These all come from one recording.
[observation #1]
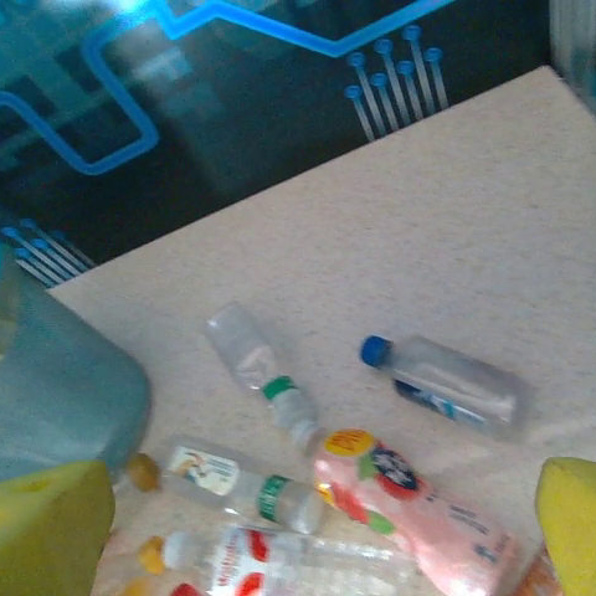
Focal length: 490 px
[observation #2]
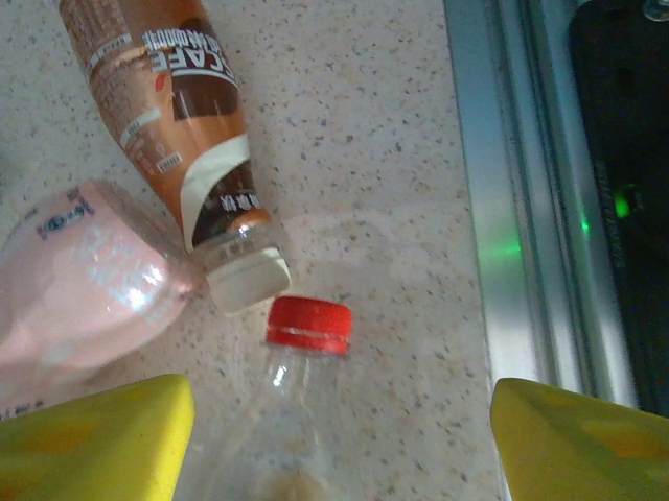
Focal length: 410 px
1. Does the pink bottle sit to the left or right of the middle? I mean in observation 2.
left
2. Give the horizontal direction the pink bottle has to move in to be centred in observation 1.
left
